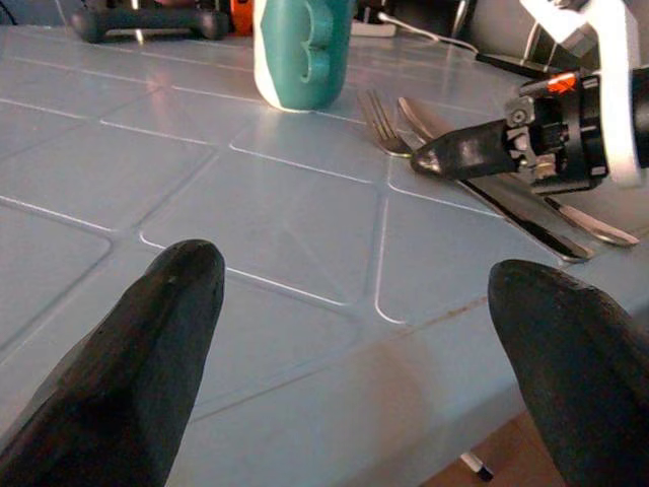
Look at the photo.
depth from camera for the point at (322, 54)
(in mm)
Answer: Estimated at 302 millimetres.
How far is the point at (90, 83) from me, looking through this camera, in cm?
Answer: Maybe 36.4 centimetres.
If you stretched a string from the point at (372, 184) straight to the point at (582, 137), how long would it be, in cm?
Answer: Looks like 10.9 centimetres.
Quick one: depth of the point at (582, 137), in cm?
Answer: Estimated at 18.1 centimetres.
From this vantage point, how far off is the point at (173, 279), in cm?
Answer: I'd say 7.8 centimetres.
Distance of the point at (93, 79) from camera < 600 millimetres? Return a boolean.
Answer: true
